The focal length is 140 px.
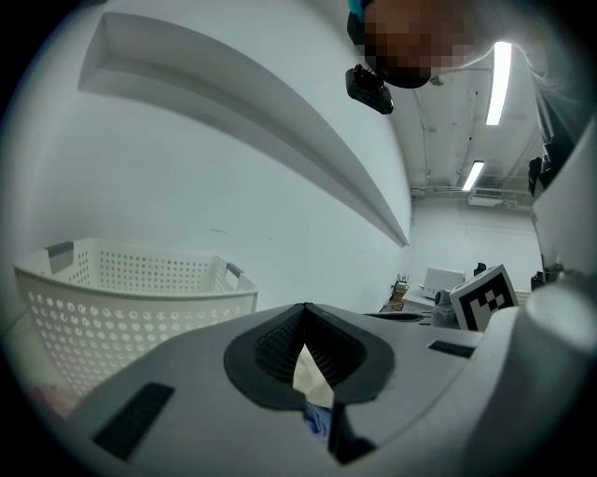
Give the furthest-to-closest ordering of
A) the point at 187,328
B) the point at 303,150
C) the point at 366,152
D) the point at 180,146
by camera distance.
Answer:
the point at 366,152 > the point at 303,150 > the point at 180,146 > the point at 187,328

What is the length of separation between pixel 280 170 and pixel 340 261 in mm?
626

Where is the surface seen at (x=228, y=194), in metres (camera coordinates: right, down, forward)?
(-0.203, -0.121, 0.362)

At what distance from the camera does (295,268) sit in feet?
1.87

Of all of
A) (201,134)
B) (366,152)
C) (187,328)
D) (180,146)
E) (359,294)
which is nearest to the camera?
(187,328)

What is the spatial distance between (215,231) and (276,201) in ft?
0.74

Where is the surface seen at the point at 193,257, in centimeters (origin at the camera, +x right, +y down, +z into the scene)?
(-27.0, 5.2, 30.6)

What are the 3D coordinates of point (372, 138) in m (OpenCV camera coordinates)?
(0.474, -0.649, 0.753)

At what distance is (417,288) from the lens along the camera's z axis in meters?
1.16

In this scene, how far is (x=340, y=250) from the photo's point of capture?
832 millimetres

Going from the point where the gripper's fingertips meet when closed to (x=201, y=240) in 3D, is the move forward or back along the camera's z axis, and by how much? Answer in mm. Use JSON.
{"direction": "forward", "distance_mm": 213}

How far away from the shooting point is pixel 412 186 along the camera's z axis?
3.16m

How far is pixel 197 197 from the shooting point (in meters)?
0.30

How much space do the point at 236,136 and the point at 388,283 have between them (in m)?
2.94

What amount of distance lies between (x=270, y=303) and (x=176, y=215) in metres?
0.41

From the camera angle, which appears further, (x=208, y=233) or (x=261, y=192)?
(x=261, y=192)

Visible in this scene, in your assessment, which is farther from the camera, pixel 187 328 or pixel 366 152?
pixel 366 152

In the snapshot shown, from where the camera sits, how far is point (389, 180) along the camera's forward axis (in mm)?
1097

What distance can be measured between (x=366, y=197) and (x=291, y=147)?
2.516ft

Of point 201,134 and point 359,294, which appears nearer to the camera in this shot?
point 201,134

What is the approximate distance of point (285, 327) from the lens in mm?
82

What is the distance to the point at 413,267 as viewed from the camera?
3.57 metres

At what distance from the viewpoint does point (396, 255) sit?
2709 mm

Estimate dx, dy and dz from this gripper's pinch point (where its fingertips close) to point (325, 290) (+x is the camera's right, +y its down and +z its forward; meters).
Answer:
(0.130, 0.243, 0.639)

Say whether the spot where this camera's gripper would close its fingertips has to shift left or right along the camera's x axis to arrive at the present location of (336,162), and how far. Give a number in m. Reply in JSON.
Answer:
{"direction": "right", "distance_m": 0.172}

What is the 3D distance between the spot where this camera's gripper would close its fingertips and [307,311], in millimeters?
11

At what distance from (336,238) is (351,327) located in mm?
734
